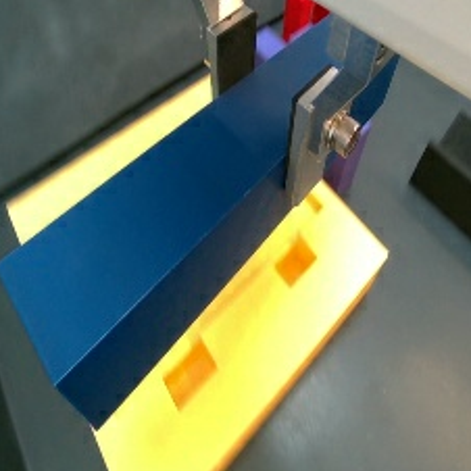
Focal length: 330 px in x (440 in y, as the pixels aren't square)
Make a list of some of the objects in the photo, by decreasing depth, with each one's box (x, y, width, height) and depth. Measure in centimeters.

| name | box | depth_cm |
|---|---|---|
| purple block | [256, 27, 30, 40] | 36.7 |
| purple block | [325, 121, 46, 75] | 33.3 |
| black rectangular block | [206, 6, 50, 92] | 14.9 |

